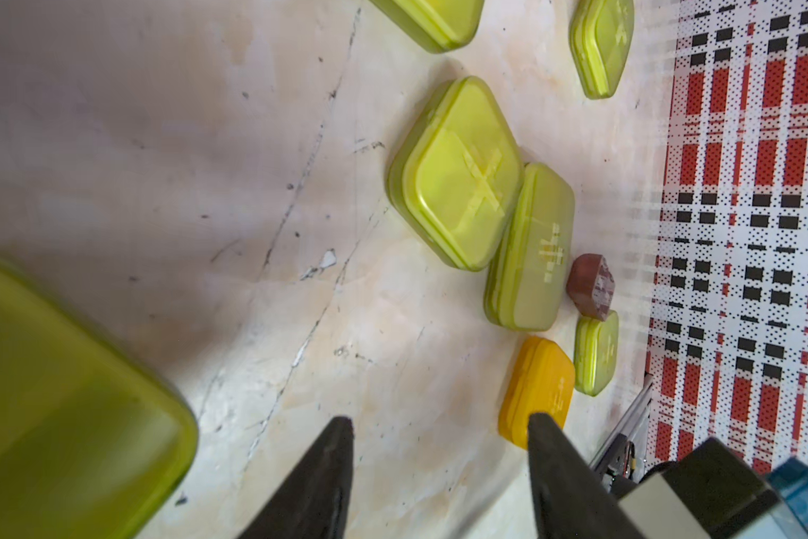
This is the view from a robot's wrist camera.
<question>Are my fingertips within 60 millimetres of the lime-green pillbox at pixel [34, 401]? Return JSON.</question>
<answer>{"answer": false}</answer>
